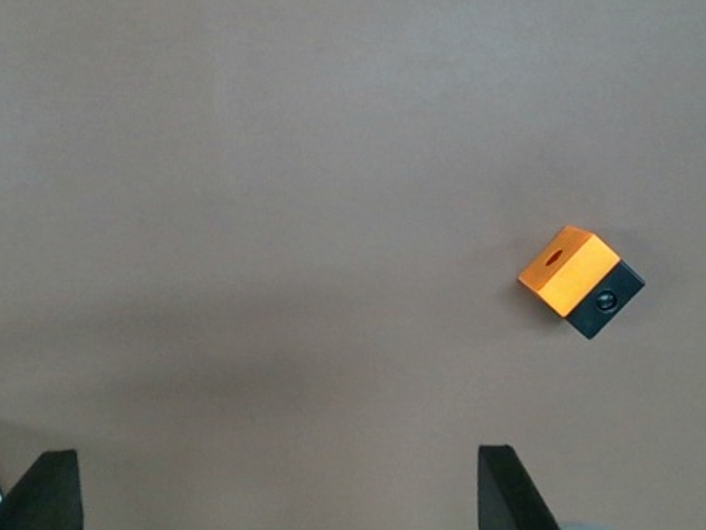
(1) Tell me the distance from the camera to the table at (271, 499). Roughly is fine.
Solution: Roughly 28 inches
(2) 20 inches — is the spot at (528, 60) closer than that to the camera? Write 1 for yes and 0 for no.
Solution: 0
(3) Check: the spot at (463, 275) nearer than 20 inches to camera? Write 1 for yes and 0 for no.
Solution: 0
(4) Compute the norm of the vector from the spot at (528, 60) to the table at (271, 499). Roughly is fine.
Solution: Roughly 20 inches
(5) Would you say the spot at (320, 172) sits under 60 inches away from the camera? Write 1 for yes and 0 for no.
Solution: 1
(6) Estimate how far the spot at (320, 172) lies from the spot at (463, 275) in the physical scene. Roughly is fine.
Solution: Roughly 7 inches
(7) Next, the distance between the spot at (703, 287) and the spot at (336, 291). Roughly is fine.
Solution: Roughly 14 inches
